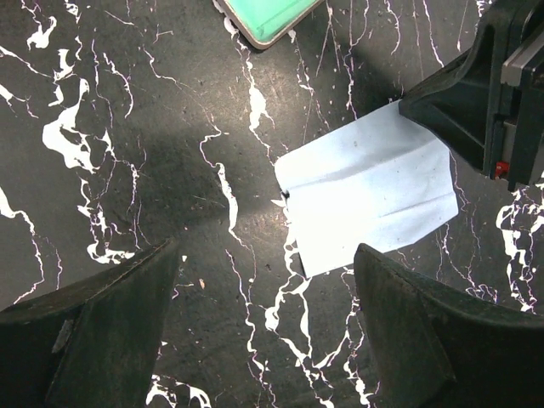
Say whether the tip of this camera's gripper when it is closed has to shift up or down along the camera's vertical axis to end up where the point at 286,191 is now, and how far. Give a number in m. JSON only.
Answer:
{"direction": "up", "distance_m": 0.030}

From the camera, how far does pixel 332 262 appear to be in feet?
0.869

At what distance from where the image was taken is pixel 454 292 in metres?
0.090

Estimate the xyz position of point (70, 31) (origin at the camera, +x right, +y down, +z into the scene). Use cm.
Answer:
(-11.9, -10.6, 20.1)

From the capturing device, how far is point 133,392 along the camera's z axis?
102mm

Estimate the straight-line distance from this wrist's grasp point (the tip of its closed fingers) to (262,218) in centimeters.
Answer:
9.9

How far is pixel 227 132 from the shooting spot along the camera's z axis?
9.05 inches

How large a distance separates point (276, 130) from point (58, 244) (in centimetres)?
17.0

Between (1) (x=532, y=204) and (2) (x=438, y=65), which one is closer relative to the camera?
(2) (x=438, y=65)

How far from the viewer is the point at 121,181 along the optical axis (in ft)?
0.738

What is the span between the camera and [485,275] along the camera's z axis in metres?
0.295

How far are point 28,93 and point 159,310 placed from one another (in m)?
0.172

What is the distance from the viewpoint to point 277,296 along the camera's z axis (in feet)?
0.864

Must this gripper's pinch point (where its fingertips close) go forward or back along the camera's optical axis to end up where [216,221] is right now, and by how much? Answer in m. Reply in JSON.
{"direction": "forward", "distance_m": 0.093}

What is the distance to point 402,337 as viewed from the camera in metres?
0.093

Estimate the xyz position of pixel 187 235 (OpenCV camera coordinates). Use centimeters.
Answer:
(-5.7, 2.1, 24.1)

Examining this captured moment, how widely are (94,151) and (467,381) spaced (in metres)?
0.227

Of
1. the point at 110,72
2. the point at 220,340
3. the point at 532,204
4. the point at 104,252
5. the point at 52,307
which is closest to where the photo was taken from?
the point at 52,307

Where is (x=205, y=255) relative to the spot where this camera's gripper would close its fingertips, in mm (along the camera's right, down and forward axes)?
(-43, 17, 97)

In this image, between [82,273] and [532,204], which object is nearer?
[82,273]

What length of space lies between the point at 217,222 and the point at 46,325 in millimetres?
180

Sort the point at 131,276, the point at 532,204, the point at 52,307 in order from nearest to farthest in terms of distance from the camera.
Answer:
1. the point at 52,307
2. the point at 131,276
3. the point at 532,204

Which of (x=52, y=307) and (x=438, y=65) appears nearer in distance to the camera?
(x=52, y=307)

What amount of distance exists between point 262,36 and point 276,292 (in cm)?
18.4

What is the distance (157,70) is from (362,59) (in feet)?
0.462

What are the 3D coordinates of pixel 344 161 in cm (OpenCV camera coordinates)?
(5.9, -3.4, 24.9)

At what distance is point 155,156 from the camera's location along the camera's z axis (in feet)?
0.739
